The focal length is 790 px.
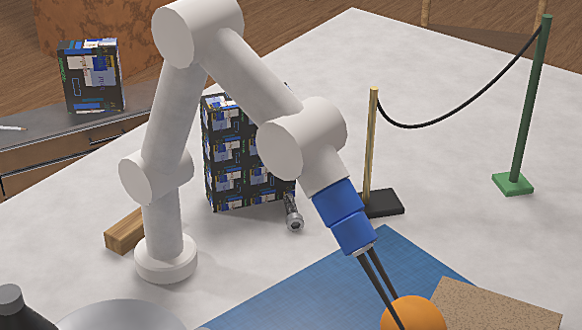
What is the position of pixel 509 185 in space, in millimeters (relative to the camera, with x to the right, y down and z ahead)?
(400, 37, 1458)

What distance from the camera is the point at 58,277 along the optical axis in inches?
49.72

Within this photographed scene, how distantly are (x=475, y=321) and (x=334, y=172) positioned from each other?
374 millimetres

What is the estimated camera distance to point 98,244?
52.42 inches

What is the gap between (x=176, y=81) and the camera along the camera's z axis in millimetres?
1002

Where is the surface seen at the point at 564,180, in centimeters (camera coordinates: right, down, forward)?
(51.4, 2.9, 149.8)

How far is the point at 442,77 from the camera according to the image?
183.4cm

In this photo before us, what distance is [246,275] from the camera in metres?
1.272

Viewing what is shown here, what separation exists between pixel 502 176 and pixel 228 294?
0.581m

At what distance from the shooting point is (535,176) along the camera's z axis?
1.508m

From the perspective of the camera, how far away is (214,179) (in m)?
1.366

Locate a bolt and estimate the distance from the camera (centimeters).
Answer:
[292, 213], 135.7 centimeters

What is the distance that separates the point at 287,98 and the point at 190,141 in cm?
68.1

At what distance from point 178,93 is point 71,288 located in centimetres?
42.0

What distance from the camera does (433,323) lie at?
2.983ft
